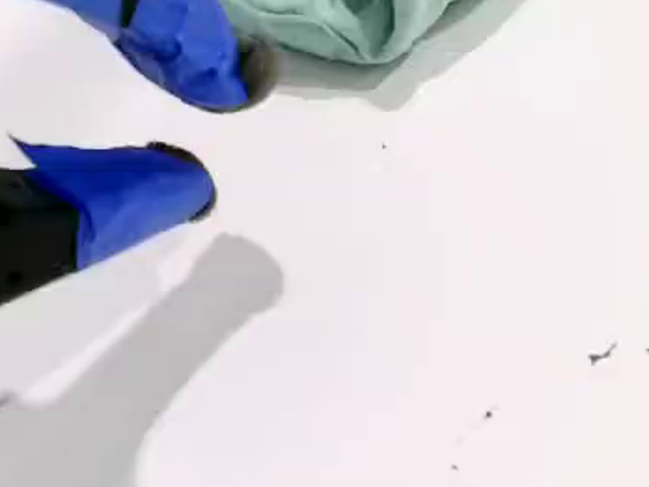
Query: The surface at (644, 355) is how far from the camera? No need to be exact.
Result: Roughly 12 centimetres from the viewpoint.
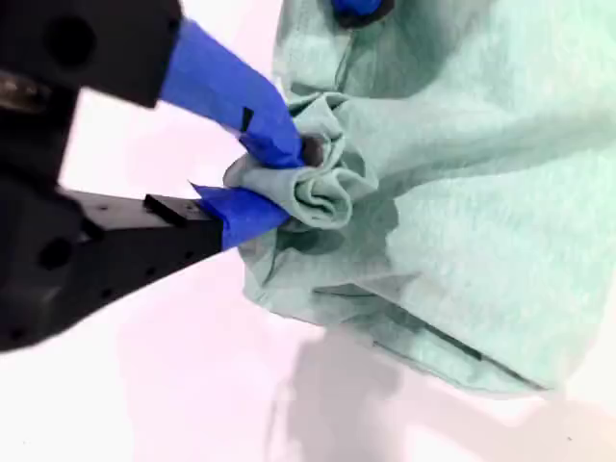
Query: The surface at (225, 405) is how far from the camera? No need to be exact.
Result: Roughly 20 centimetres from the viewpoint.
